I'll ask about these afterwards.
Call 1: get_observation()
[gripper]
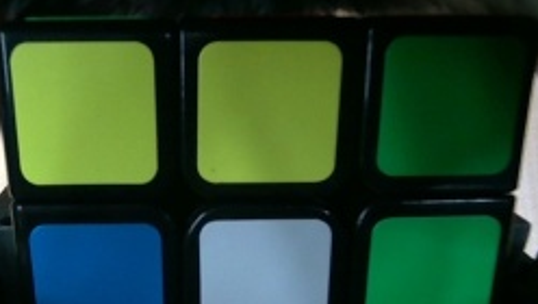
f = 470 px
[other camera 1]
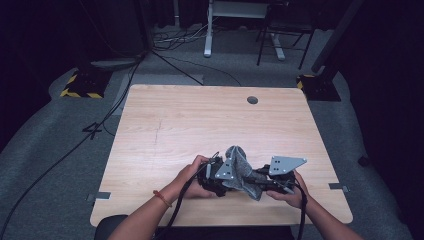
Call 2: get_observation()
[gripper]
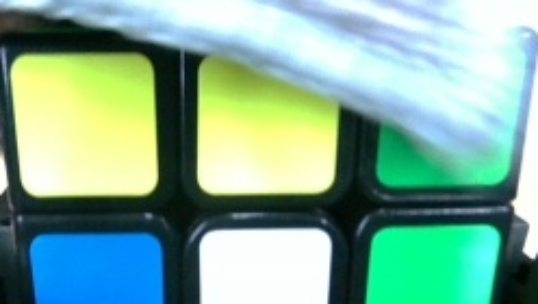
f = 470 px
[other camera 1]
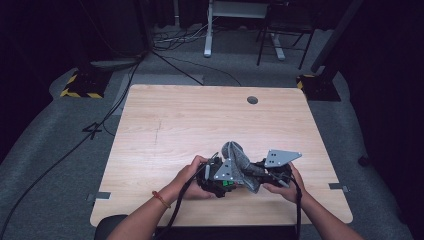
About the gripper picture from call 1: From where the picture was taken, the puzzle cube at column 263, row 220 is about seven centimetres away.
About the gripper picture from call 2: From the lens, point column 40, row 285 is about six centimetres away.
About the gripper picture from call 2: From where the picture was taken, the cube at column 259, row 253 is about seven centimetres away.
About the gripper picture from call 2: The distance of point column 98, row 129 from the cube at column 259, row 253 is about three centimetres.
